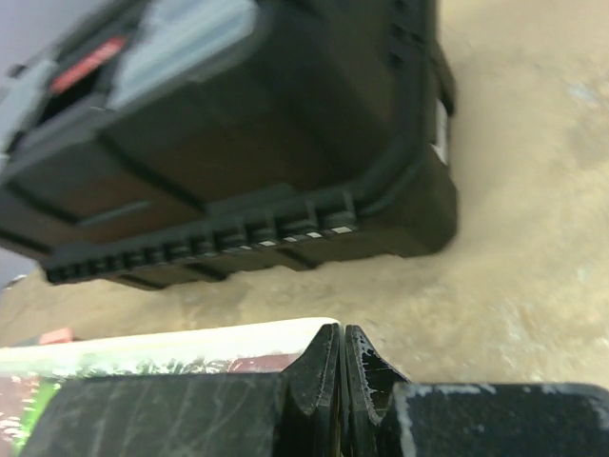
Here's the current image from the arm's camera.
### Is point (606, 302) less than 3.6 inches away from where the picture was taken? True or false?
false

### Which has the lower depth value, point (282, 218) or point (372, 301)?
point (282, 218)

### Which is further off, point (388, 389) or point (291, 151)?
point (291, 151)

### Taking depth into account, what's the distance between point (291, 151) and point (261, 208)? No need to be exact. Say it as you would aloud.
two inches

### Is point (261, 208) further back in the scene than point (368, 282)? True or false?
false

